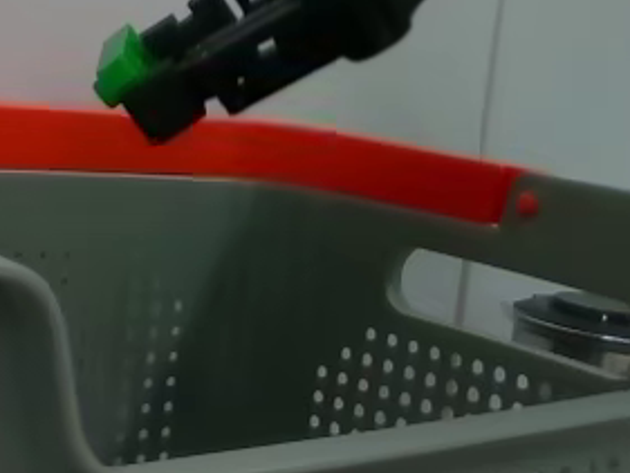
closer one (the surface at 626,462, the surface at 285,144) = surface at 626,462
closest between the surface at 404,395 and the surface at 265,456 = surface at 265,456
the surface at 59,162 camera range (inches) = 19.5
